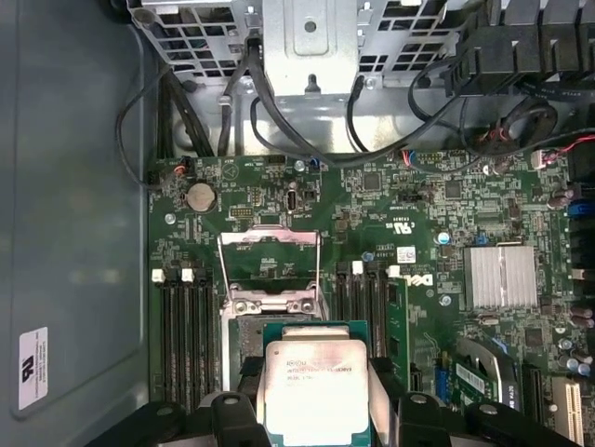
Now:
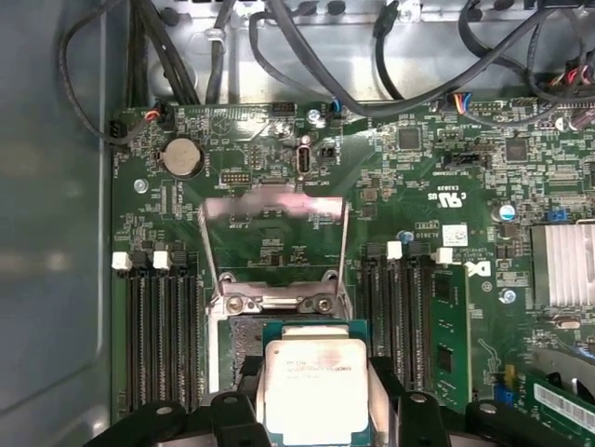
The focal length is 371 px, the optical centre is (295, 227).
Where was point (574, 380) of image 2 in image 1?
[477, 359]
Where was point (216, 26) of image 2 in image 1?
[225, 94]
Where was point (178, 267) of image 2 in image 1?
[199, 280]
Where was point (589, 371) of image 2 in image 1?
[485, 353]
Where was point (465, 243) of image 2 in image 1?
[413, 260]
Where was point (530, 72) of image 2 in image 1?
[461, 132]
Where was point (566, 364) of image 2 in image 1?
[475, 349]
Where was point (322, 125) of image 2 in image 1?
[306, 171]
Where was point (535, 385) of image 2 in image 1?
[457, 364]
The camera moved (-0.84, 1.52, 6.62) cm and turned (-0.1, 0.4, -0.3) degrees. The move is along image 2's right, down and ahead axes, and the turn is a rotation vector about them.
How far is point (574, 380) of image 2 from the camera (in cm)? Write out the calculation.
Match in image 1: (477, 359)
Lens distortion: small
Corrected for the turn = (477, 359) rotated by (0.1, -0.4, 0.3) degrees = (473, 359)
Parallax in x = 473 - 574 = -101 px
Pixels from centre = 473 - 295 = 178 px
Depth = (focal length · move right - pixels from centre · move ahead) / parallax = (371 · (-0.84) - 178 · 6.62) / (-101) = (-311.64 - 1178.36) / (-101) = -1490 / (-101) = 14.8 cm
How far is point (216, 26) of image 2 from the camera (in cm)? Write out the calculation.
Match in image 1: (225, 94)
Lens distortion: small
Corrected for the turn = (225, 94) rotated by (0.1, -0.4, 0.3) degrees = (223, 93)
Parallax in y = 93 - 26 = 67 px
Pixels from centre = 93 - 227 = -134 px
Depth = (focal length · move down - pixels from centre · move ahead) / parallax = (371 · 1.52 - (-134) · 6.62) / 67 = (563.92 - (-887.08)) / 67 = 1451 / 67 = 21.7 cm
